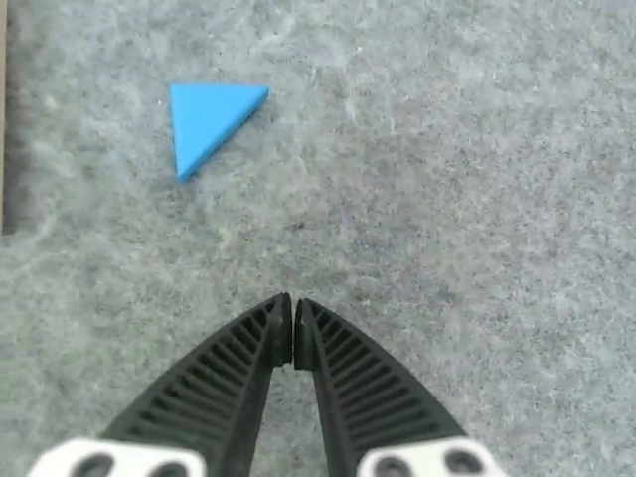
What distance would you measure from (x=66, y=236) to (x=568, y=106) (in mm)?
228

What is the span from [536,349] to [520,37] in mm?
150

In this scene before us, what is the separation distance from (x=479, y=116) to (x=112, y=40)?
0.508 ft

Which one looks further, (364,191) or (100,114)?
(364,191)

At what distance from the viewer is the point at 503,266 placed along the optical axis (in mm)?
192

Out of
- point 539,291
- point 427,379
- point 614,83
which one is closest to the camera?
point 427,379

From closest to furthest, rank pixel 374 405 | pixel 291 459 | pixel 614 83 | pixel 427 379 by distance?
1. pixel 374 405
2. pixel 291 459
3. pixel 427 379
4. pixel 614 83

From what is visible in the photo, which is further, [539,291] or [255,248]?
[539,291]

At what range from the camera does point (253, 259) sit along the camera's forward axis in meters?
0.162

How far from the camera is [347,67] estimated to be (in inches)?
7.48

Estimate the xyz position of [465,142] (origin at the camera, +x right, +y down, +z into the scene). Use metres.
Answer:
(0.067, -0.040, 0.200)

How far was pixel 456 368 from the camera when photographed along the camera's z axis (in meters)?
0.176

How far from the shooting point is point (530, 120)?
0.214 meters

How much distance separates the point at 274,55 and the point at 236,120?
0.037 metres

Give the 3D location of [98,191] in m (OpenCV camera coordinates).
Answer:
(-0.073, -0.014, 0.153)

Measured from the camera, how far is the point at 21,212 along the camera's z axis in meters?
0.145

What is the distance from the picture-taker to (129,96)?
16.3 centimetres

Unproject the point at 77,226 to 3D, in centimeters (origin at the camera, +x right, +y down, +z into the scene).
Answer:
(-7.8, -0.2, 14.9)

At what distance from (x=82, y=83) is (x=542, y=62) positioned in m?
0.207

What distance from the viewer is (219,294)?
15.7cm

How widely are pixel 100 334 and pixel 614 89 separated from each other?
10.35 inches

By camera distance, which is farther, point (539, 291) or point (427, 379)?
point (539, 291)

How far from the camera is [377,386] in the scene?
0.096m
